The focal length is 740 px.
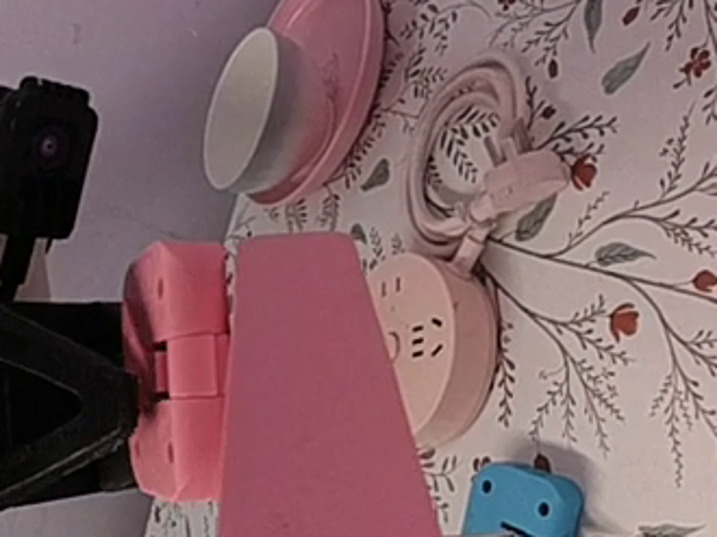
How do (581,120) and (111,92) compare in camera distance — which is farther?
(111,92)

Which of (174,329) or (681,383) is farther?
(681,383)

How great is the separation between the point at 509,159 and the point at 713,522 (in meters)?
0.192

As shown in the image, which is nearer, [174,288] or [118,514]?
[174,288]

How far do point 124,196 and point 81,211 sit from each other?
0.146 feet

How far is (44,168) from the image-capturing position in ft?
0.779

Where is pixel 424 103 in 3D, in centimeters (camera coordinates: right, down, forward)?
(4.1, -10.1, 44.6)

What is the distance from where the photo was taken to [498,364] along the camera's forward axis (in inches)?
13.90

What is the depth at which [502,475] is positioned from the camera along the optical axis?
31.4 centimetres

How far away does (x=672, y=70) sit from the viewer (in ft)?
0.961

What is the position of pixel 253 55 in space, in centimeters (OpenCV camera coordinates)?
(-7.6, -15.4, 51.8)

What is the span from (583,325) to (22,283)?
0.228 meters

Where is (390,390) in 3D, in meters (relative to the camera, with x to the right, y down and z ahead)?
(0.005, 0.021, 0.126)

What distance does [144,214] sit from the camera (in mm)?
695

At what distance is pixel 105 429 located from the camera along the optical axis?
17.2 cm

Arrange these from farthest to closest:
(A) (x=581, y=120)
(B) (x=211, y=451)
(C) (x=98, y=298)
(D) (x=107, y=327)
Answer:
(C) (x=98, y=298) > (A) (x=581, y=120) > (D) (x=107, y=327) > (B) (x=211, y=451)

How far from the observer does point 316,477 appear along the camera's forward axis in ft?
0.343

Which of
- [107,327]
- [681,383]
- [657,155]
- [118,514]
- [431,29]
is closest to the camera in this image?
[107,327]

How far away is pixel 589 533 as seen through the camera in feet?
0.937

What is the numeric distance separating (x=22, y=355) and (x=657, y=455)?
0.228 metres

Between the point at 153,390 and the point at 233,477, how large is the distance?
7.7 centimetres

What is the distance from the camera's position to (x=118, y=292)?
70.2 centimetres

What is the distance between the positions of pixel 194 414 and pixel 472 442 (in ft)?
0.720
